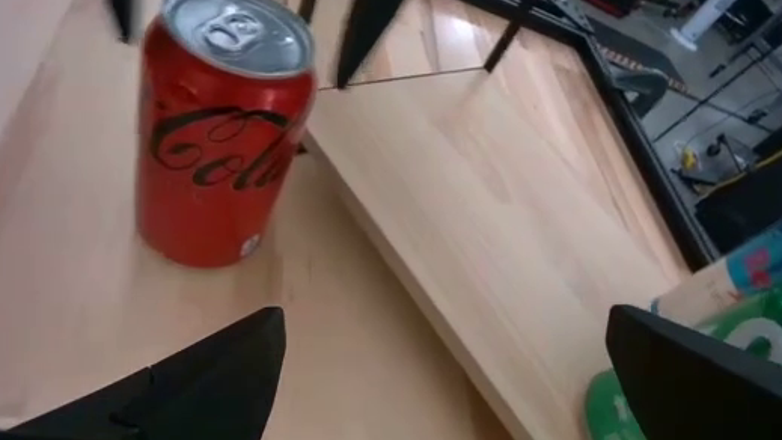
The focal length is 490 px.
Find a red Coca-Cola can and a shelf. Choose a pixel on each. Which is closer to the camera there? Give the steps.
Red Coca-Cola can: at (222, 124), depth ≈ 17.6 cm
Shelf: at (500, 237), depth ≈ 29.7 cm
Compare the depths: 17.6 < 29.7
Closer to the camera: red Coca-Cola can
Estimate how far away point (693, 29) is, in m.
3.529
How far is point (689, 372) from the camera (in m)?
0.080
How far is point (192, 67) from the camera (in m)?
0.162
